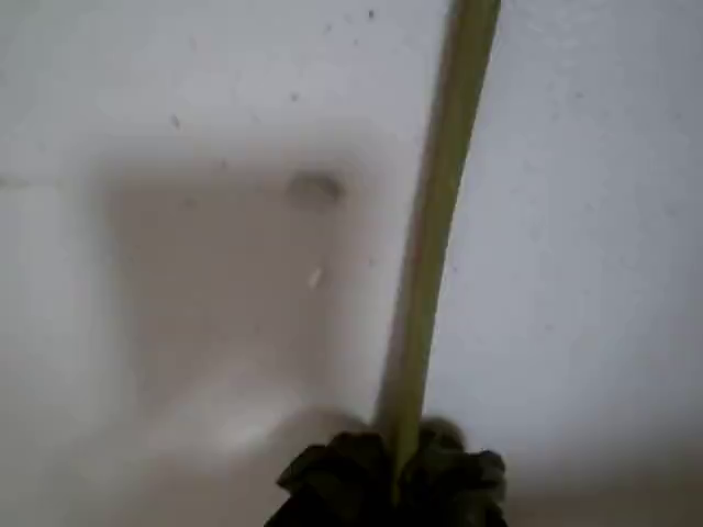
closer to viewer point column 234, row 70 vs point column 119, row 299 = point column 234, row 70
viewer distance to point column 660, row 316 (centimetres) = 9.5
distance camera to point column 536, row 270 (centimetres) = 9.4
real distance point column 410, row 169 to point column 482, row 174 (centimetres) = 1.6
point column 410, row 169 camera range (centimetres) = 8.7
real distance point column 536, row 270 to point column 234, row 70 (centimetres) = 8.4
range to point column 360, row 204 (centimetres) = 9.3
